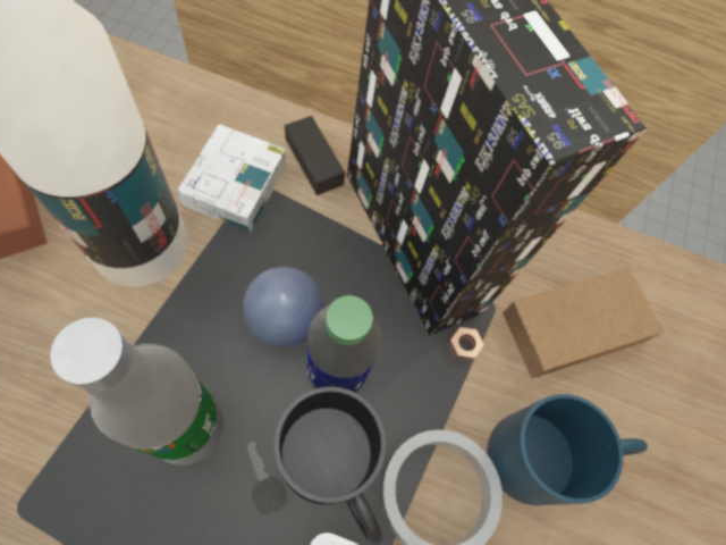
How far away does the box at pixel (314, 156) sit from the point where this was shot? 21.5 in.
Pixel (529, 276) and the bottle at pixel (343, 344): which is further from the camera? Pixel (529, 276).
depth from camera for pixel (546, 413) 18.5 in.
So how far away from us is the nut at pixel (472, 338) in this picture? 19.7 in.
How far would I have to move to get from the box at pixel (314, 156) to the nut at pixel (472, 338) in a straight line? 9.2 in.
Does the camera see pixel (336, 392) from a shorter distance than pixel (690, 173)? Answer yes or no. Yes.
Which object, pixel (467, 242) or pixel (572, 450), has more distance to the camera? Pixel (572, 450).
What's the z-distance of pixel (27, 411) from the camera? 17.6 in.
